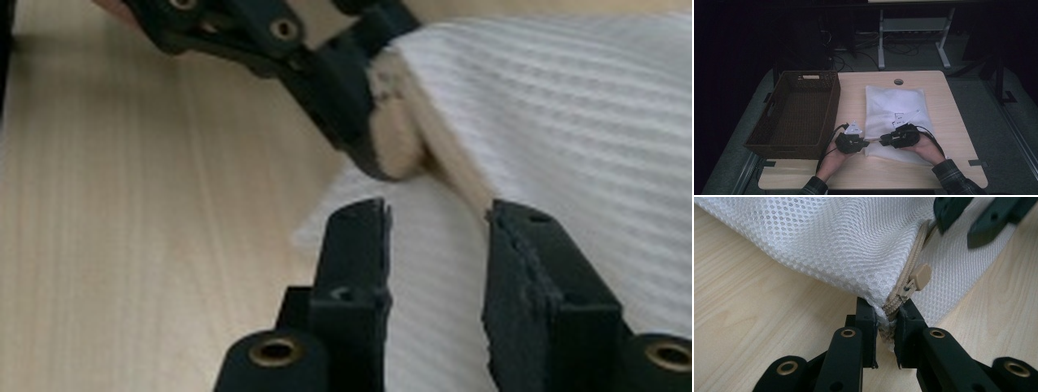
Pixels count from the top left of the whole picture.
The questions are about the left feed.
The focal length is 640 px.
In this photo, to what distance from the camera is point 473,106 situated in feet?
0.46

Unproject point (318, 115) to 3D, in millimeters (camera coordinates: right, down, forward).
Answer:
(-7, -20, 161)

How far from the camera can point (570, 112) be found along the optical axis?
146mm

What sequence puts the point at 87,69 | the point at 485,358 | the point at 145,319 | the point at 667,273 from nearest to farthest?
the point at 667,273 < the point at 485,358 < the point at 145,319 < the point at 87,69

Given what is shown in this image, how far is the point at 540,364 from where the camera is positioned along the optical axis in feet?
0.24

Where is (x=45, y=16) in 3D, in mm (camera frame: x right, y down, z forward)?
(-144, -87, 313)

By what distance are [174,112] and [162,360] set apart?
10.4 centimetres

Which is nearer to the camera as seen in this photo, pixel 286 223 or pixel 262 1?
pixel 262 1

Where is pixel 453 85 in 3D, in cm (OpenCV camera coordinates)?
(2.4, -2.4, 14.0)

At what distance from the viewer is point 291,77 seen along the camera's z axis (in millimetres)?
154

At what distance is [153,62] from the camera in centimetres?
27.3

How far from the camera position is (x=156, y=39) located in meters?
0.15

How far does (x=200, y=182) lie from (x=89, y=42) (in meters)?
0.11

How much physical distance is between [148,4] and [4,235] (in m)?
0.14

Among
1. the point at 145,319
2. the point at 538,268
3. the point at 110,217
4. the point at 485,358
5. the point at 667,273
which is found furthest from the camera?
the point at 110,217

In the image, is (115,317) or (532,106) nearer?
(532,106)

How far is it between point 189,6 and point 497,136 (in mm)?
72

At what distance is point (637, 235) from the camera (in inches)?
5.47

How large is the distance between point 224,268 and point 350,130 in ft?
0.24

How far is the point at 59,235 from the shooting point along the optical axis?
228 mm

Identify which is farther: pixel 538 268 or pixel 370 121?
pixel 370 121

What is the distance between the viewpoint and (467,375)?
6.49 inches

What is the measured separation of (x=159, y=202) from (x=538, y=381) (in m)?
0.18
